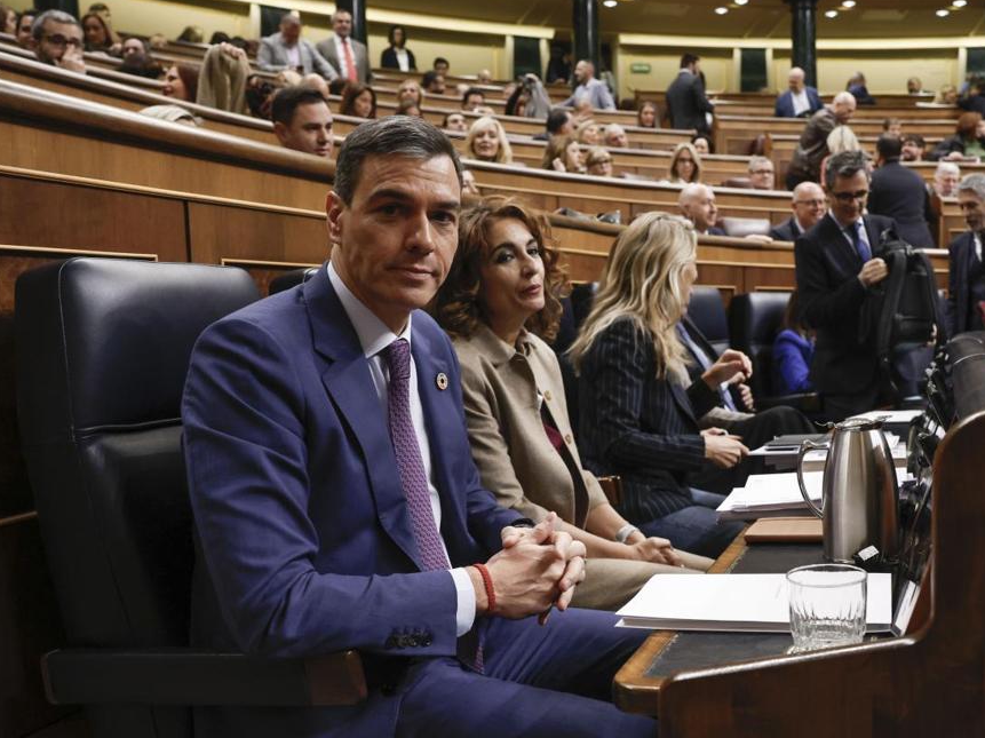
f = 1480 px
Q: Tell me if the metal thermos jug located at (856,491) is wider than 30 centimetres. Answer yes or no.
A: no
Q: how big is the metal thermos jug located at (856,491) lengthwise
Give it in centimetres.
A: About 18.6 centimetres.
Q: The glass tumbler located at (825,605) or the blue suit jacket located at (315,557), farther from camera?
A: The blue suit jacket is the farther one.
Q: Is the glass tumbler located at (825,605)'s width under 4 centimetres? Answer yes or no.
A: no
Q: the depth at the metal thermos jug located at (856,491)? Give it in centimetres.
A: Close to 190.3 centimetres.
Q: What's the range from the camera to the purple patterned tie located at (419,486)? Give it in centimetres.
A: 198.0 centimetres, roughly.
